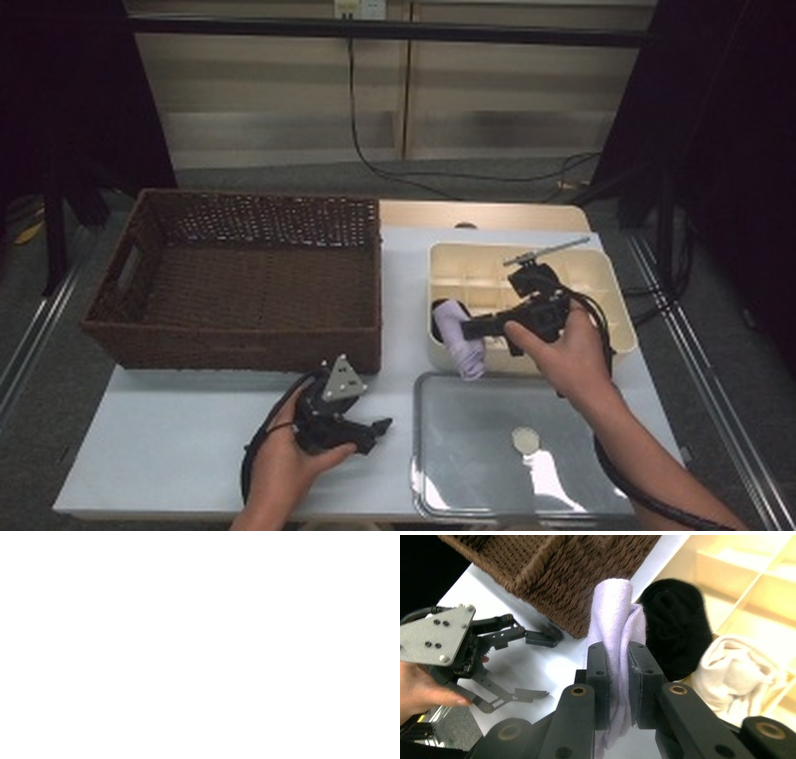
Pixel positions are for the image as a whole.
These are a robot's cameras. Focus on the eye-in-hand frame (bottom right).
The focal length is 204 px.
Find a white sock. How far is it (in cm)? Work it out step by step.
Position in the image: (733, 670)
Opposite edges: (704, 654), (762, 701)
Span in the image = √((762 - 704)² + (701 - 654)²) = 75 px
Physical span ≈ 5.1 cm
Depth = focal length × physical span / span in the image = 204 × 5.1 / 75 = 13.9 cm
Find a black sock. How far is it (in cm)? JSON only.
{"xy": [673, 625], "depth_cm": 15.1}
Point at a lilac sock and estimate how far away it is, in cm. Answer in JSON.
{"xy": [612, 613], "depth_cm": 9.3}
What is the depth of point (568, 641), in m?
0.275
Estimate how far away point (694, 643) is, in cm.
14.4
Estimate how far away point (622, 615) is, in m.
0.094
